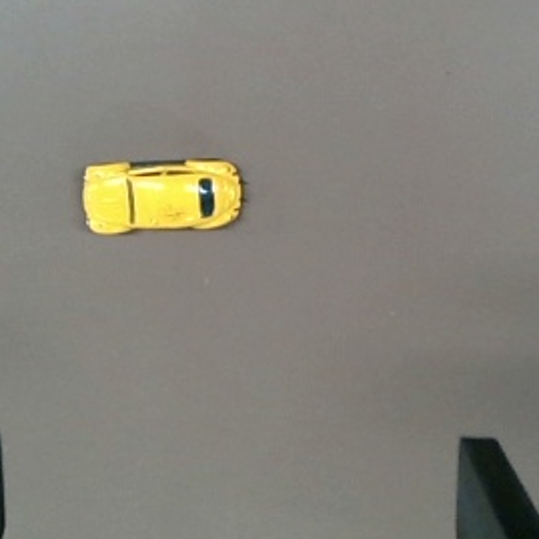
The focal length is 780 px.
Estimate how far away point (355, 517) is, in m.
0.56
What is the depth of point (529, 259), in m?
0.53
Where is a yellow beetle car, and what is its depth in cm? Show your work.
Position in the image: (195, 193)
Edge pixels: (83, 199), (241, 193)
Size in the image = sqrt((241 - 83)^2 + (199 - 193)^2) = 158 px
Real size: about 10.5 cm
Distance = focal length * real size / size in the image = 780 * 10.5 / 158 = 51.8 cm
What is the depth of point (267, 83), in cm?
52.4
